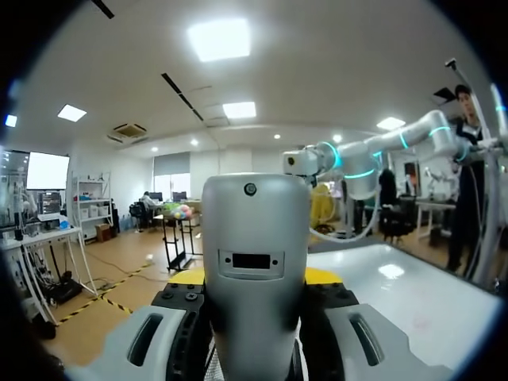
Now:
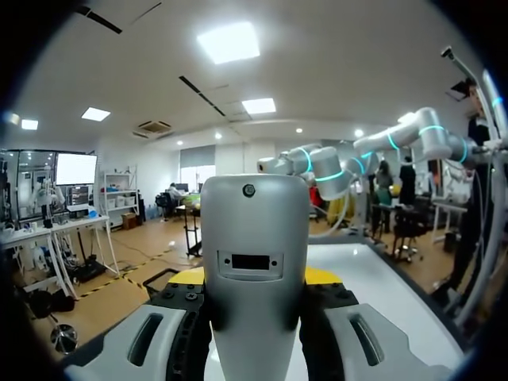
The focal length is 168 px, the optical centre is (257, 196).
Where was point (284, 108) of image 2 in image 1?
[265, 113]
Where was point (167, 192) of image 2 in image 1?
[141, 201]
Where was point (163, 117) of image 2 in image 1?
[140, 120]
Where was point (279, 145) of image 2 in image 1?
[256, 152]
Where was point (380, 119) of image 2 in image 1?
[361, 124]
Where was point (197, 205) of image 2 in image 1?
[177, 215]
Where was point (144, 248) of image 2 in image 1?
[120, 263]
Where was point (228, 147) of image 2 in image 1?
[203, 154]
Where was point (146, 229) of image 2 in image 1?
[121, 242]
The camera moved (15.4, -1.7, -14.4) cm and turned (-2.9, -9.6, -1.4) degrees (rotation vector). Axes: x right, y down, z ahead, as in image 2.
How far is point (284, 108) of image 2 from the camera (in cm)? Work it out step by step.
Same point in image 1: (265, 113)
Lens distortion: too large to triangulate
Estimated depth: about 317.9 cm
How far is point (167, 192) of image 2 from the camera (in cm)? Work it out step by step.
Same point in image 1: (141, 201)
Lens distortion: too large to triangulate
Estimated depth: about 456.3 cm
